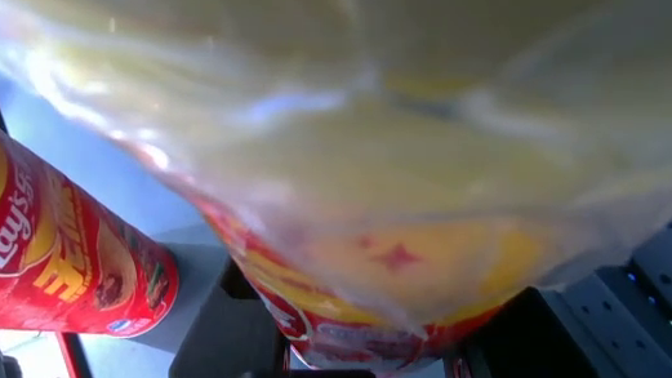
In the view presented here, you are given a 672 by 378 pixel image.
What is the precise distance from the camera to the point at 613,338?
0.266 metres

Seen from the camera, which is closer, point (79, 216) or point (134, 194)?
point (79, 216)

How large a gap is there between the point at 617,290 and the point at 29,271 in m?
0.298

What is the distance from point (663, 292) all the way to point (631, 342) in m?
0.037

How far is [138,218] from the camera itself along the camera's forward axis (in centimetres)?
30.5

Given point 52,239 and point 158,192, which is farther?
point 158,192

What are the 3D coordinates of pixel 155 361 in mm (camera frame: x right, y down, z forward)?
(-116, 111, 266)

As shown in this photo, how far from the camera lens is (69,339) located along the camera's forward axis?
0.268m

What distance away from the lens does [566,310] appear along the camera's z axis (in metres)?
0.282

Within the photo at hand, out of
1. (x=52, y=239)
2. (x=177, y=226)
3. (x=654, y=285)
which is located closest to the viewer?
(x=52, y=239)

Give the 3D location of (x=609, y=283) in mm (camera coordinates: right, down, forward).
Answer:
(162, 56, 255)

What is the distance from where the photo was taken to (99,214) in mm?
205

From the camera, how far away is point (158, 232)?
30.0cm

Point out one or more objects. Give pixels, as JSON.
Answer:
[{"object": "held can", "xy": [427, 149]}]

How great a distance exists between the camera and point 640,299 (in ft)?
0.828

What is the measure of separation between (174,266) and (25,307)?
0.128m

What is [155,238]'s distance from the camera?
0.299 meters

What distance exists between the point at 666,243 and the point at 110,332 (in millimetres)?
314
